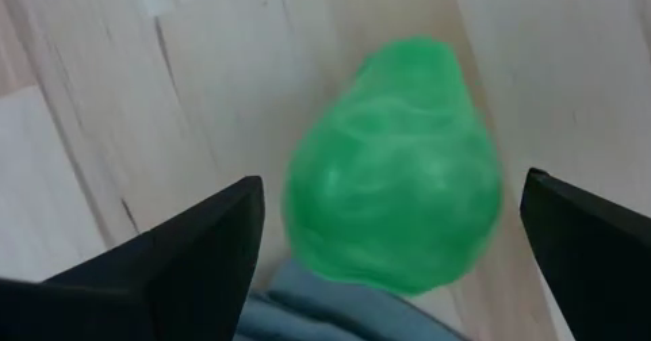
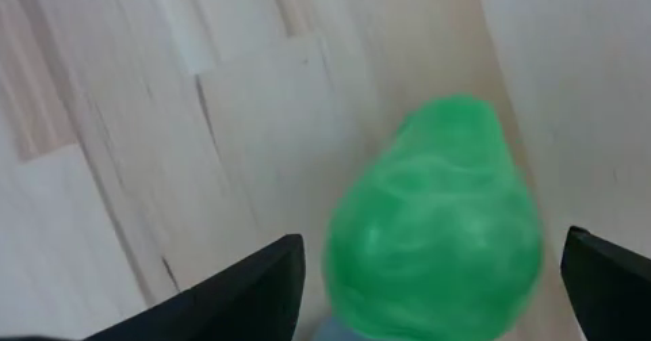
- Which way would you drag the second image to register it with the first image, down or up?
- Up
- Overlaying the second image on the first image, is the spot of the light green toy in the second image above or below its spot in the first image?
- Below
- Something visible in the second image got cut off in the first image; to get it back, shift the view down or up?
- Up
